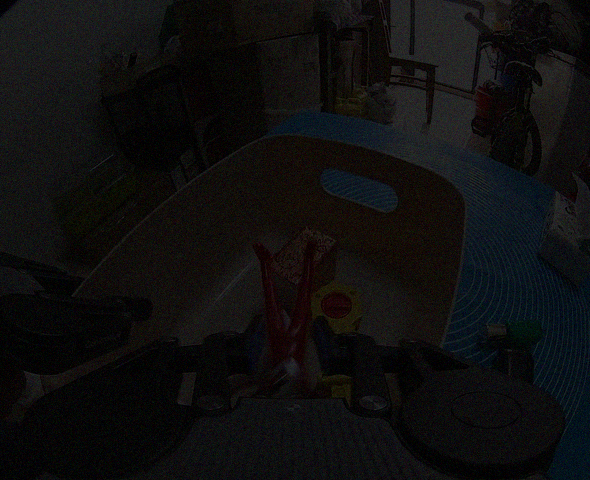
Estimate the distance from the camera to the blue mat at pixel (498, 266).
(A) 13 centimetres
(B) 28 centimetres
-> (B)
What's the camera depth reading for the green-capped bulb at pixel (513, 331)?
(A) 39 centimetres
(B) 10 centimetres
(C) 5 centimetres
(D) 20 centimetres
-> (D)
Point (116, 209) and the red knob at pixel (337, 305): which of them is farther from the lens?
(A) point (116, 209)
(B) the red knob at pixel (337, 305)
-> (A)
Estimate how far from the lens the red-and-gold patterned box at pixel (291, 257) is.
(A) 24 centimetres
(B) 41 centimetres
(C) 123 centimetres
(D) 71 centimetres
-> (A)
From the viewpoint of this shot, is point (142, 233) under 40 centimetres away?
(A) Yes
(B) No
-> (A)
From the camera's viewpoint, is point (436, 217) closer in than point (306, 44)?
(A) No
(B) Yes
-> (B)
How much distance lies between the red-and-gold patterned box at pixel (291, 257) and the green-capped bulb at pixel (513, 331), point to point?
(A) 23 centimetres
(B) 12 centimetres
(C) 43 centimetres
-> (A)
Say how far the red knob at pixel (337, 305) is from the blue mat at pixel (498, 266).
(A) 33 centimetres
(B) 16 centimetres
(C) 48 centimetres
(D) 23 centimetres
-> (D)
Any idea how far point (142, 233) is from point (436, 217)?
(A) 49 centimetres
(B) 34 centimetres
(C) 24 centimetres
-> (C)
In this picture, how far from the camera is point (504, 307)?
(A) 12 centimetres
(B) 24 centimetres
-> (B)
